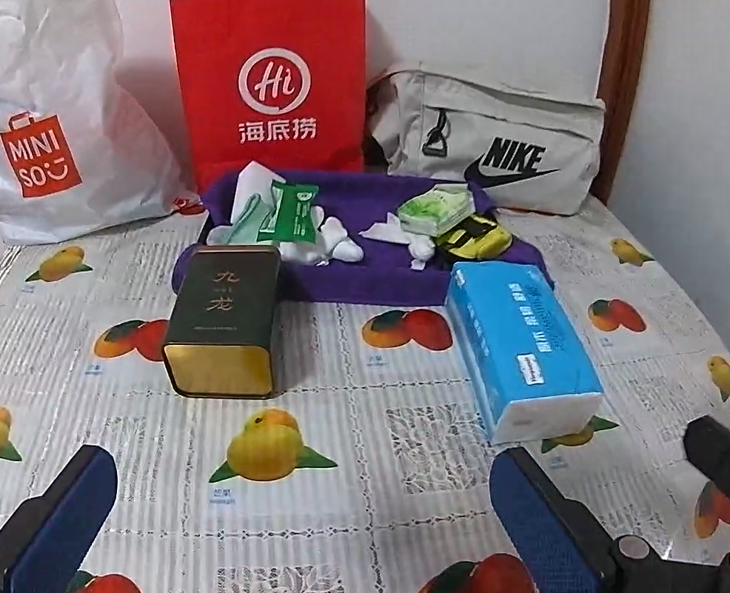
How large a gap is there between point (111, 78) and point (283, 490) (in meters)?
0.435

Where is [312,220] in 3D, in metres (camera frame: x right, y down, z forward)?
(-0.054, -0.079, 0.467)

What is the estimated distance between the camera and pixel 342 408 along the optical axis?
13.46 inches

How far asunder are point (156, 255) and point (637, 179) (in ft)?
2.651

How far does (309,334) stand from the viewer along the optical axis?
0.398m

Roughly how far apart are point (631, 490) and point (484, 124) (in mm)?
452

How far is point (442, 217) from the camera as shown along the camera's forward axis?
18.30 inches

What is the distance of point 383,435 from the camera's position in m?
0.326

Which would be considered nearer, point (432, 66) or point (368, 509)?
point (368, 509)

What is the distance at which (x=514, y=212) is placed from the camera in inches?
24.15

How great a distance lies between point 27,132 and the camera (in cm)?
35.9

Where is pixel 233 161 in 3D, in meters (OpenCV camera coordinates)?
(-0.165, -0.176, 0.551)

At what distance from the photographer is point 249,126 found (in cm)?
52.4

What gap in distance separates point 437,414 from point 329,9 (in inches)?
17.63

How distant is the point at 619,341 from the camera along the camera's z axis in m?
0.426

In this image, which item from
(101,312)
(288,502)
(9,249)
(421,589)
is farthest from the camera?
(9,249)

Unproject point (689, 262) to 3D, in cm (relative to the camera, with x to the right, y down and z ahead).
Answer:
(55.7, -6.5, 62.9)

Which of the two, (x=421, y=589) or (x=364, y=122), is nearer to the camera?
(x=421, y=589)

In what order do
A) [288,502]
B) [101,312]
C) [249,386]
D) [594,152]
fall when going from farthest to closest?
[594,152] > [101,312] > [249,386] > [288,502]

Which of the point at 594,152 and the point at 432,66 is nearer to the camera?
the point at 432,66

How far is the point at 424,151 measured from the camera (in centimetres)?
56.6

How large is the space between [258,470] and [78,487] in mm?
229

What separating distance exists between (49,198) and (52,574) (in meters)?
0.497
